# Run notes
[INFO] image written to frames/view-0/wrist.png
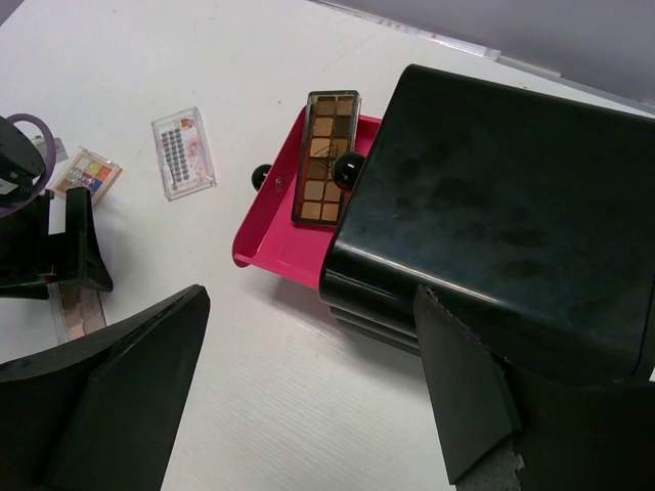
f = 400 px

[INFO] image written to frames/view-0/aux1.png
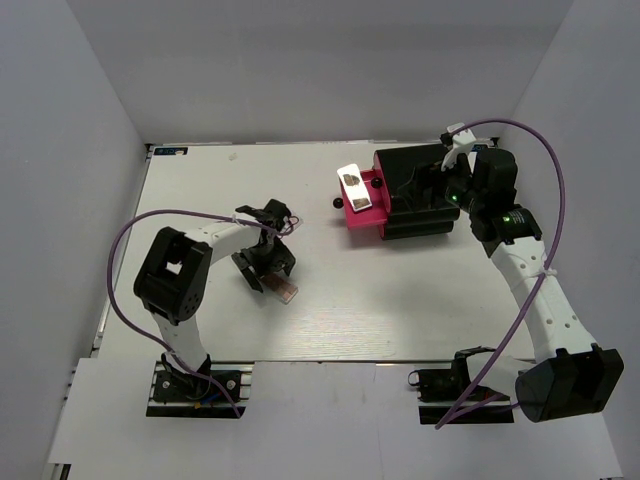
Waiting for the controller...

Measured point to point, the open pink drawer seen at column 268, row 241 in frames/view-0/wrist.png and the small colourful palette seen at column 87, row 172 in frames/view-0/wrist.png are 31.2 centimetres apart.
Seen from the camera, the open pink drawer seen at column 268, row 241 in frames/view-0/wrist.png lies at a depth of 37.6 centimetres.
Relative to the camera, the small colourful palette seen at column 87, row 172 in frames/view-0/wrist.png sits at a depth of 52.1 centimetres.
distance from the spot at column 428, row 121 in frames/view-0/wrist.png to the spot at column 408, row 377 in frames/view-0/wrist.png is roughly 24.6 centimetres
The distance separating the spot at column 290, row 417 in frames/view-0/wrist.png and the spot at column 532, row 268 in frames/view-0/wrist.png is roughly 27.5 centimetres.
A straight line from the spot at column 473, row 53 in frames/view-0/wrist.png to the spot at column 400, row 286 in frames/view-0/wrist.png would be 42.0 centimetres long.
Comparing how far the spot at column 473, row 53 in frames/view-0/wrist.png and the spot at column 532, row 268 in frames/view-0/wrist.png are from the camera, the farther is the spot at column 473, row 53 in frames/view-0/wrist.png.
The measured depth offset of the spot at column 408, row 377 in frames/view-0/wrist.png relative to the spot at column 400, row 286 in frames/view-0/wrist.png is 15.2 centimetres.
